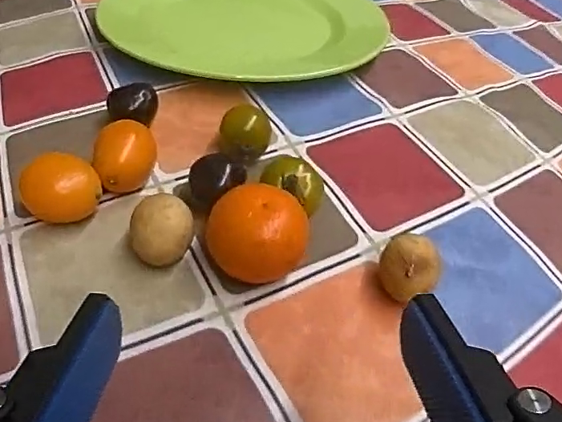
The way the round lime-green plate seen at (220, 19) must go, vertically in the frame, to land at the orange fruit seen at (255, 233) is down.
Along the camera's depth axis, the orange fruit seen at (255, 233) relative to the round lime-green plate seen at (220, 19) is closer.
